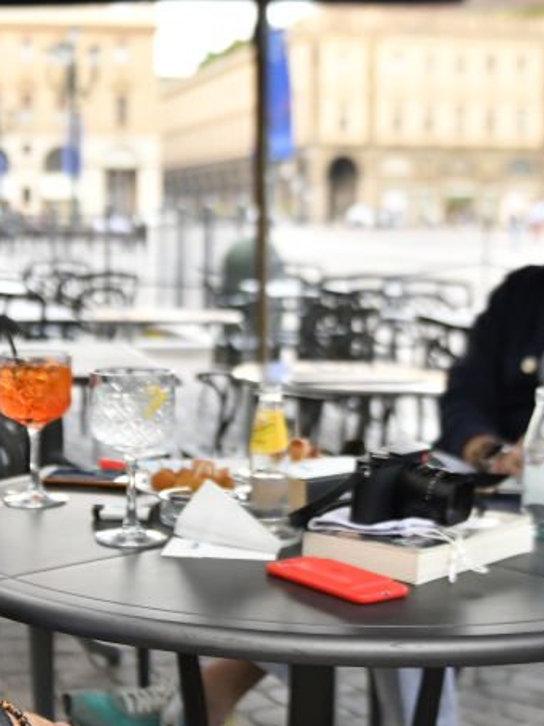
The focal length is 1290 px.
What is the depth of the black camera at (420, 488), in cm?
167.1
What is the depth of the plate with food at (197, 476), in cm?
203.1
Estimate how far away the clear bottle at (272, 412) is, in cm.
193.8
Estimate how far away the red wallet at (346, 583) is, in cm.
153.3
